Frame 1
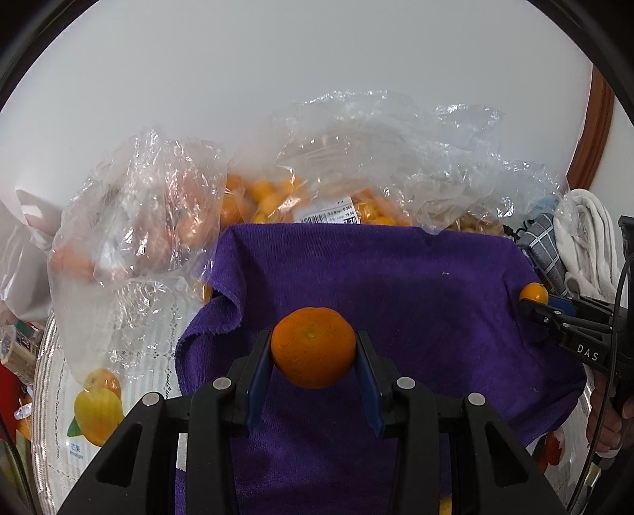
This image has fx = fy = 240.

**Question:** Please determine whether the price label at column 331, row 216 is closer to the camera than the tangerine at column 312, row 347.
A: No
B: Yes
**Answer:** A

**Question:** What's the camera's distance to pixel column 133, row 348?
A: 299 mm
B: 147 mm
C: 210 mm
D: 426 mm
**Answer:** B

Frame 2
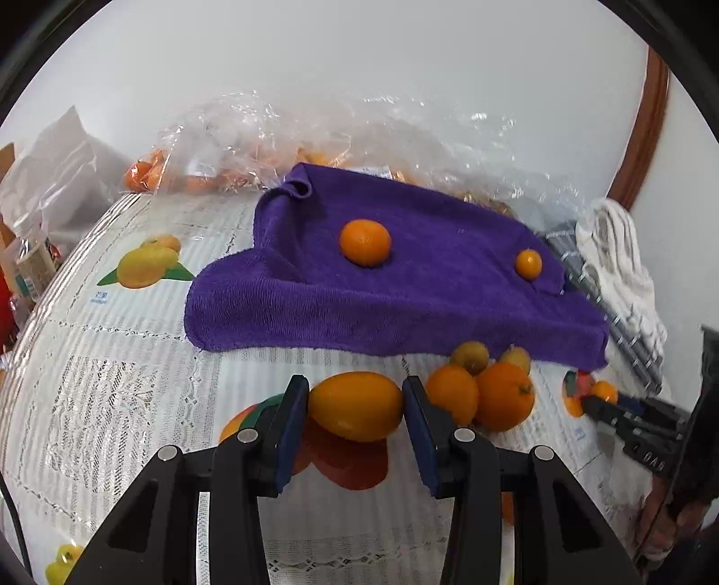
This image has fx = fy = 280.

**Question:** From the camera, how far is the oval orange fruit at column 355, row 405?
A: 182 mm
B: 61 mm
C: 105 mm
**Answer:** C

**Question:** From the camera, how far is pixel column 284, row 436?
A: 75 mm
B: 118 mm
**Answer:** A

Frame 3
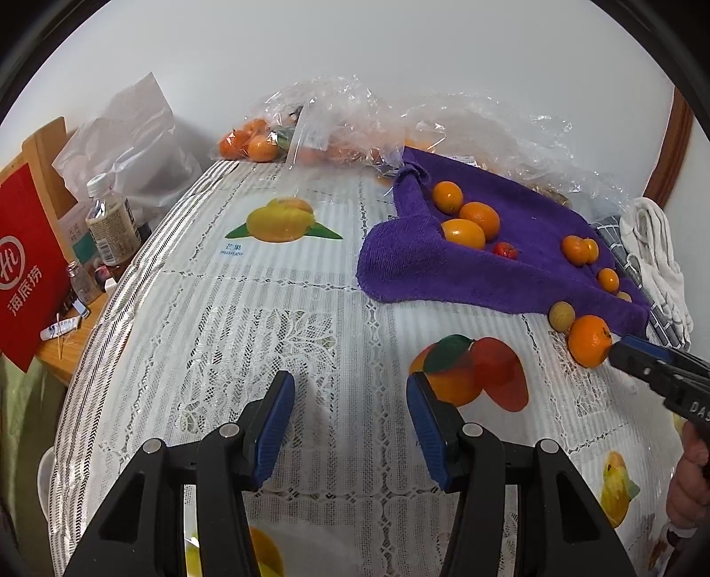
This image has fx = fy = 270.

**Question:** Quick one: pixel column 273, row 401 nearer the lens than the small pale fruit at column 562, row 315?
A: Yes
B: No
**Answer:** A

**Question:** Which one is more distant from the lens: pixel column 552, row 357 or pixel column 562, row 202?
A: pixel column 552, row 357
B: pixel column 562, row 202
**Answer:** B

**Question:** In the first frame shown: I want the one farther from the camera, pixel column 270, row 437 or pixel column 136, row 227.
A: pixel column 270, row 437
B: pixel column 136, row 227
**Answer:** B

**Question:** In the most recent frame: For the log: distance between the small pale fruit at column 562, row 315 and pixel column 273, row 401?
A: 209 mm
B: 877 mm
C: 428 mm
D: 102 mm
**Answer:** A

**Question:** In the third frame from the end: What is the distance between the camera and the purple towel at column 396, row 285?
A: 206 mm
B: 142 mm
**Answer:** A

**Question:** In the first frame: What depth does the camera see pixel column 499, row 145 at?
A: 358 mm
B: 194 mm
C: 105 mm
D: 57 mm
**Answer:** B

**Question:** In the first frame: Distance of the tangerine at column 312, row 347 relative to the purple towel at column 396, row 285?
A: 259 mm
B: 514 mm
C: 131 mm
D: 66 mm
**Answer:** C

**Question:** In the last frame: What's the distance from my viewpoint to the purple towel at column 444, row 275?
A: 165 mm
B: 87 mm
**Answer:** A

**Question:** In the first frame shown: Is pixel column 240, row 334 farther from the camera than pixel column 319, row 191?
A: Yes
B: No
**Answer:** B

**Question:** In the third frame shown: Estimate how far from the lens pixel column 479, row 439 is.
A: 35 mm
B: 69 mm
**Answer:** B

